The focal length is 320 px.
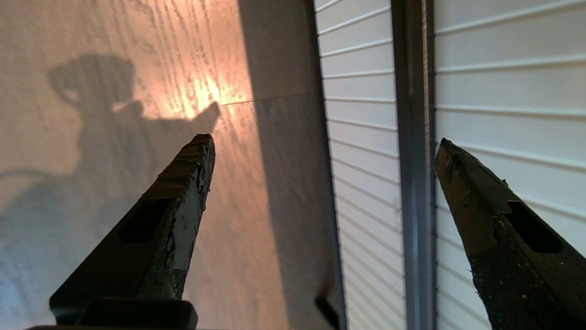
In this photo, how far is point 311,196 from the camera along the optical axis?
48.1 cm

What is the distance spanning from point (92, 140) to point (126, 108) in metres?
0.051

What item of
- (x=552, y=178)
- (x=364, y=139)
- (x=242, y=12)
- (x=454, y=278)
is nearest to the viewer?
(x=552, y=178)

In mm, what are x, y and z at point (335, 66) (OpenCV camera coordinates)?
(38, -89, 289)

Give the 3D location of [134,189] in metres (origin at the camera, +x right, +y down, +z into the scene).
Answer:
(-0.192, 0.030, 0.391)

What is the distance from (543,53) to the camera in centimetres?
12.9

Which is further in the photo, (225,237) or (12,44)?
(225,237)

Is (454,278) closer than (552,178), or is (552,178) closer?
(552,178)

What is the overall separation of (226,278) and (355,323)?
0.191 metres

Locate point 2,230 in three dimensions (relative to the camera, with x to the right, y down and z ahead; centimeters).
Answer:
(-31.7, 7.1, 35.1)

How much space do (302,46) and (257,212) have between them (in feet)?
0.768

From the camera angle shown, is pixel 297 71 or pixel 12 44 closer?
pixel 12 44

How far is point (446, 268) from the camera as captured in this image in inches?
8.05

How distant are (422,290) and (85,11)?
411mm

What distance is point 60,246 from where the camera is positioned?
0.374m

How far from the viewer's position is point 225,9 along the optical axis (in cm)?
38.4

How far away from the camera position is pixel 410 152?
0.202m

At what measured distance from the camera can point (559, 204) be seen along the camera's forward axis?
135 mm

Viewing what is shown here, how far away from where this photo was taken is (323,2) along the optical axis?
0.938ft

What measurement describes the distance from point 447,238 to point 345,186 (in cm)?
13.2

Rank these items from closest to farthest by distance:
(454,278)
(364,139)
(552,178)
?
(552,178), (454,278), (364,139)

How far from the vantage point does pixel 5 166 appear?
341 mm

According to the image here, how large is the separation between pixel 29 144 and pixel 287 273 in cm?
36.4
